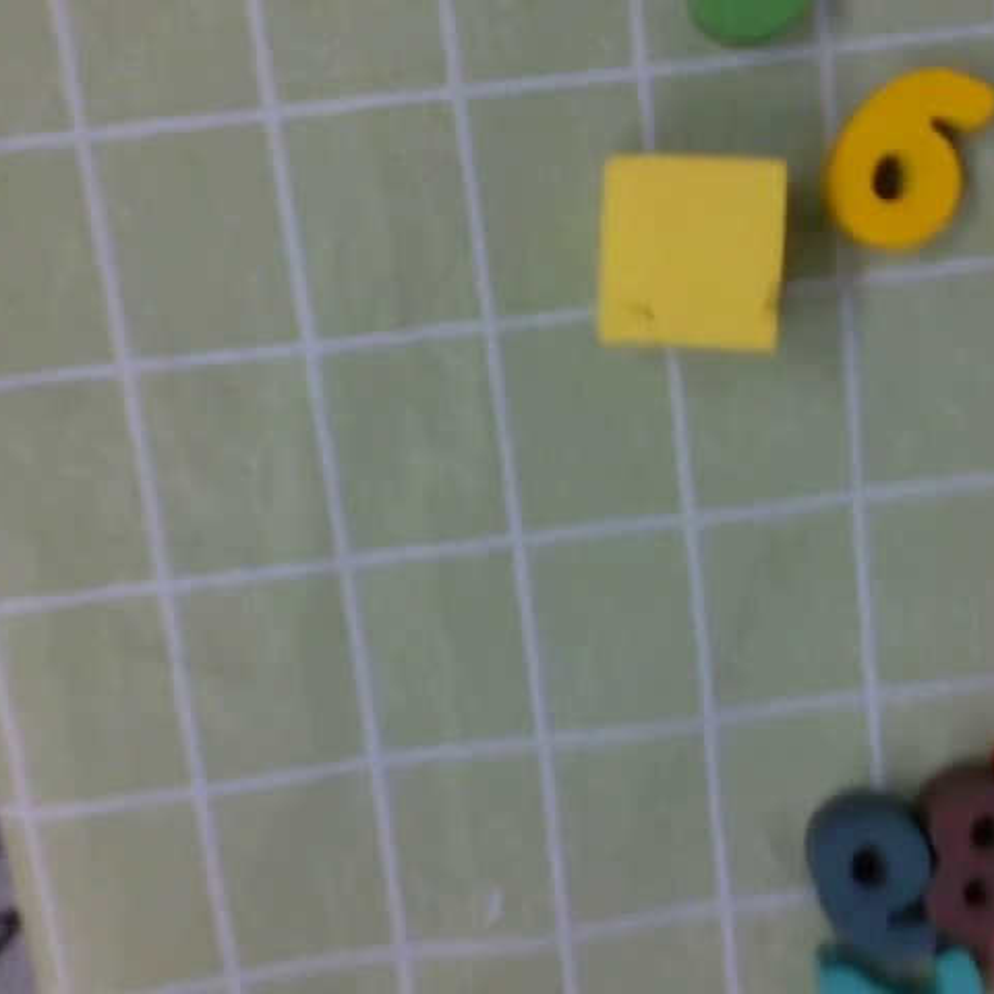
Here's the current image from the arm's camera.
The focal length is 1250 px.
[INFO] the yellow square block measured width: 3.8 centimeters
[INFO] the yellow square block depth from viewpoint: 25.3 centimeters
